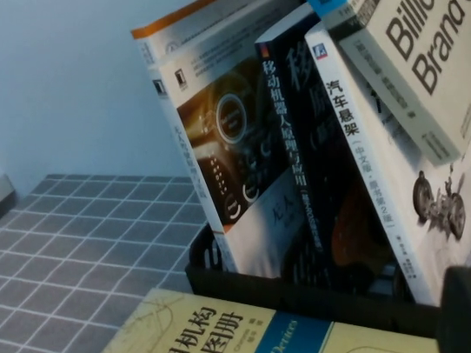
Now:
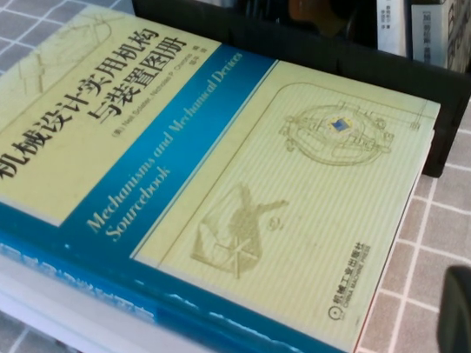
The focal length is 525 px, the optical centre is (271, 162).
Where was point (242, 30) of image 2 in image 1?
[293, 298]
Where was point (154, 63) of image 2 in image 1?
[214, 347]
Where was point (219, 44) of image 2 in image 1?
[274, 313]
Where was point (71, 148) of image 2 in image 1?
out of view
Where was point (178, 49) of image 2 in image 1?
[236, 325]
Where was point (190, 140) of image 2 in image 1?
out of view
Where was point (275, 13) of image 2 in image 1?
[321, 263]
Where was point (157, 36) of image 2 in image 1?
[215, 313]
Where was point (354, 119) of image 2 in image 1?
out of view
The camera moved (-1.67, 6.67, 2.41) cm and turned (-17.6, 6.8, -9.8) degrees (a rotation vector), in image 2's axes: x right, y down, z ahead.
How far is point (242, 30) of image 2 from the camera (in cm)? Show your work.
In image 1: (293, 298)
Lens distortion: small
With the camera's turn undone = (293, 298) rotated by (17.6, -6.8, 9.8) degrees = (221, 131)
Disparity in y = 131 − 30 = 101 px
Pixels from centre = 131 − 162 = -31 px
Depth = (focal length × move down − pixels from centre × move ahead) ÷ disparity = (525 × 6.67 − (-31) × 2.41) ÷ 101 = (3501.75 − (-74.71)) ÷ 101 = 3576.46 ÷ 101 = 35.4 cm
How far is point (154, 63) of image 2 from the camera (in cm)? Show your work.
In image 1: (214, 347)
Lens distortion: small
With the camera's turn undone = (214, 347) rotated by (17.6, -6.8, 9.8) degrees = (138, 164)
Disparity in y = 164 − 63 = 101 px
Pixels from centre = 164 − 162 = 2 px
Depth = (focal length × move down − pixels from centre × move ahead) ÷ disparity = (525 × 6.67 − 2 × 2.41) ÷ 101 = (3501.75 − 4.82) ÷ 101 = 3496.93 ÷ 101 = 34.6 cm
